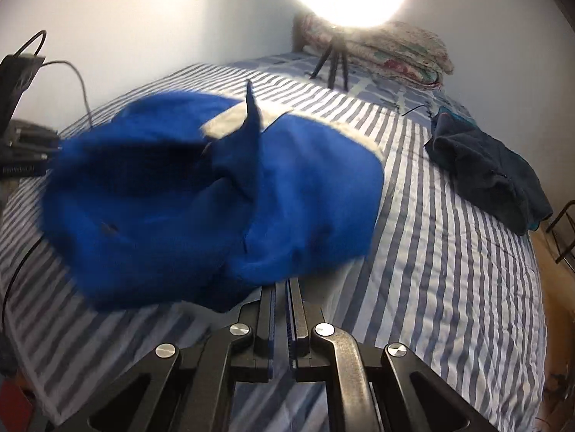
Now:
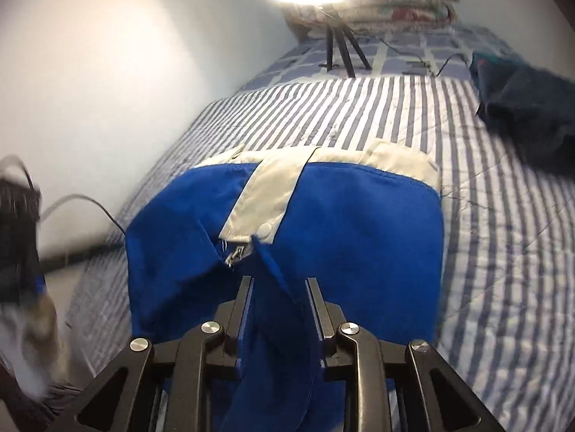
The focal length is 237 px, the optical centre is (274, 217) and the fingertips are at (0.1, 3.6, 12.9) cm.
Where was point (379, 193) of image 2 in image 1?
[341, 145]
